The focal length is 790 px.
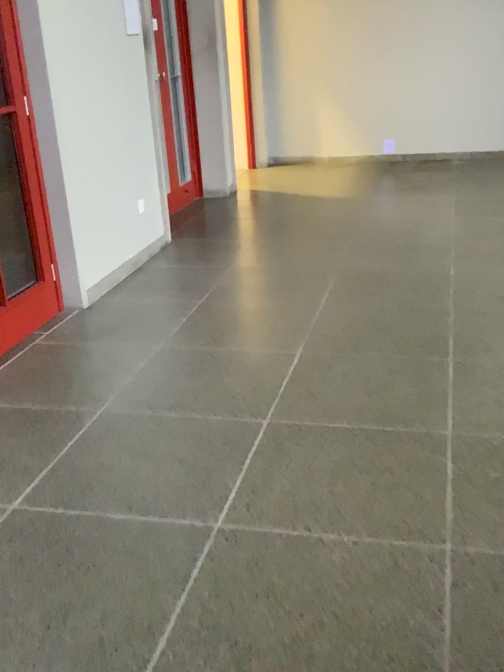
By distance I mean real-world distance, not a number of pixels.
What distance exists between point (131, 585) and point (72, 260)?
8.05 feet

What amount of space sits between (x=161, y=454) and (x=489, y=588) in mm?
1238

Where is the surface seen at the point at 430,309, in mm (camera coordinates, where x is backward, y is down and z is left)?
(-4066, -138, -923)

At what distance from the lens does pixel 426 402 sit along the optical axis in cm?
310

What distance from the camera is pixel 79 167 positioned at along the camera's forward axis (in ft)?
14.2

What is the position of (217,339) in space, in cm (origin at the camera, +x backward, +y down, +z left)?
(-385, 2, 17)

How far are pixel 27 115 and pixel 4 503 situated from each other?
2133mm

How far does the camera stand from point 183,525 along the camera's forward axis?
2.44 meters

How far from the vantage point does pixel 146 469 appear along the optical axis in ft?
9.04

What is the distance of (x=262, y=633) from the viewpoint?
1.99m

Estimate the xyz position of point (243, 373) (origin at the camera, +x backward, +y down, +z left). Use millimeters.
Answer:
(-3460, 160, 36)

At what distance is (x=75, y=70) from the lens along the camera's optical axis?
4258 millimetres

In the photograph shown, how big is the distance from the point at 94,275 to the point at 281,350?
145cm

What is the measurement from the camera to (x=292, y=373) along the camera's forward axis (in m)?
3.43

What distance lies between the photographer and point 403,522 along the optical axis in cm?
239

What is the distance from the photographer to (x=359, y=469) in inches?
105
